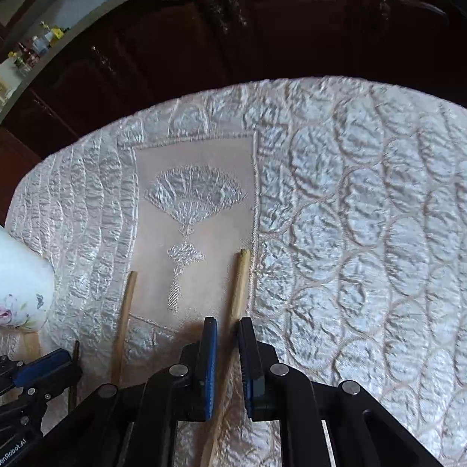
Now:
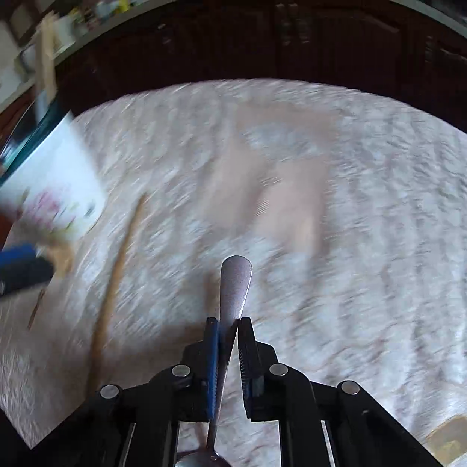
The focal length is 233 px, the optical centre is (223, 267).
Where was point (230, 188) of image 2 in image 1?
[142, 271]
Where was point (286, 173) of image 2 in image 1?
[198, 238]
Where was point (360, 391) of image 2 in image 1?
on the gripper
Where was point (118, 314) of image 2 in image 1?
hidden
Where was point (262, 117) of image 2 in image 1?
[165, 160]
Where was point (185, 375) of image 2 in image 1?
on the gripper
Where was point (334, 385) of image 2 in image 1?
on the gripper
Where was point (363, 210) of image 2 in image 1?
[298, 278]
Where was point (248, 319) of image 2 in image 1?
on the gripper
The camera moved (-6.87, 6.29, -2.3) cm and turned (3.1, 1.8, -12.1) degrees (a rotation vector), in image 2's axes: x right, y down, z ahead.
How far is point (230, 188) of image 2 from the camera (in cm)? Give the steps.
Match in image 1: (142, 271)
Lens distortion: small
Without the rotation = (142, 271) rotated by (-3.1, -1.8, 12.1) degrees = (133, 266)
Parallax in x = 133 - 230 = -97 px
Pixels from centre = 133 - 223 = -90 px
Depth = (focal length * move right - pixels from centre * move ahead) / parallax = (233 * (-6.87) - (-90) * (-2.3)) / (-97) = (-1600.71 - 207) / (-97) = -1807.71 / (-97) = 18.6 cm
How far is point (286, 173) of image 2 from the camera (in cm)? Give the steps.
Match in image 1: (198, 238)
Lens distortion: too large to triangulate
Depth by eye: about 17.3 cm
